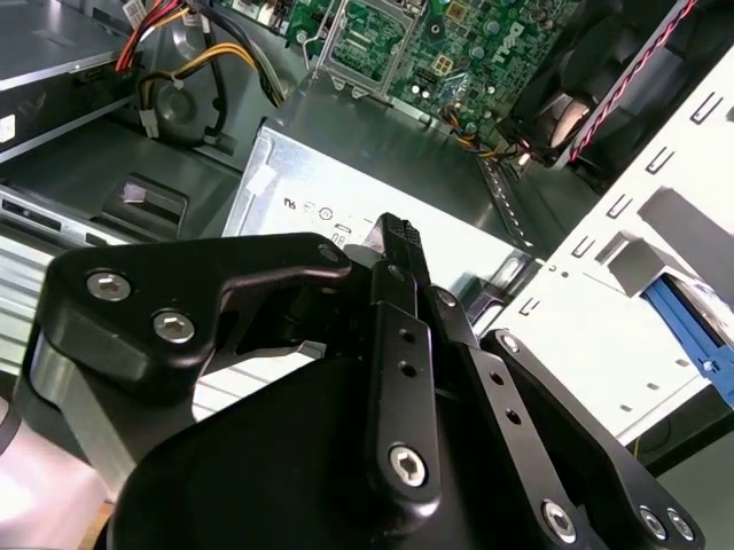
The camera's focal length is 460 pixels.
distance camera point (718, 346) about 293 mm
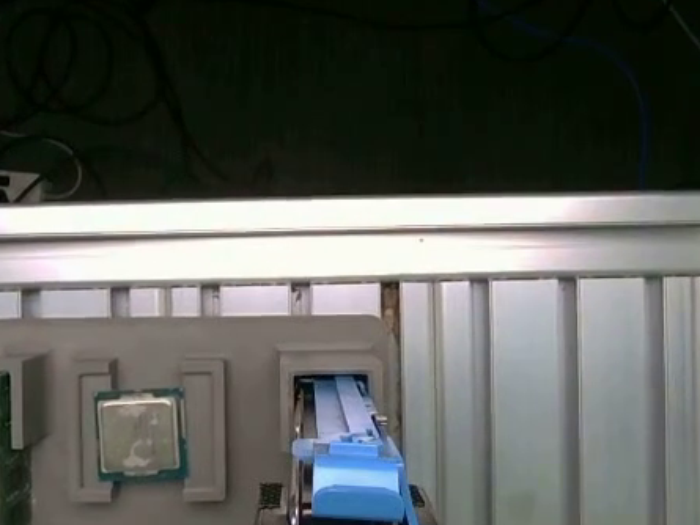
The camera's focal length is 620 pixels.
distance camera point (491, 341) about 282 mm
